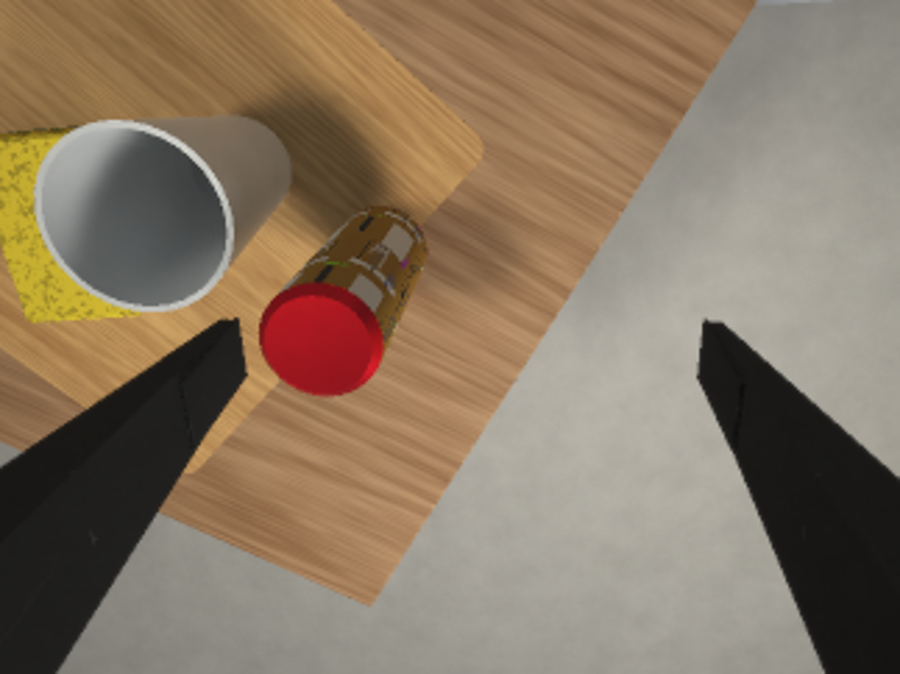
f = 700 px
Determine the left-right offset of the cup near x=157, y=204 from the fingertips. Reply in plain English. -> Close to 7 inches left.
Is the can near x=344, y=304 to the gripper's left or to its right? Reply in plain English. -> Left, I think.
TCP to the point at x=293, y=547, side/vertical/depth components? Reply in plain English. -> To get to the point at x=293, y=547: 6 inches left, 11 inches down and 10 inches forward.
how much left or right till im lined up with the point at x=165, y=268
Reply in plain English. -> 6 inches left.
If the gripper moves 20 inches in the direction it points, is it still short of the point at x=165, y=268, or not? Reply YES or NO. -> NO
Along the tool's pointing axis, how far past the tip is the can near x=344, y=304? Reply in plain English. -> The can near x=344, y=304 is 5 inches ahead.
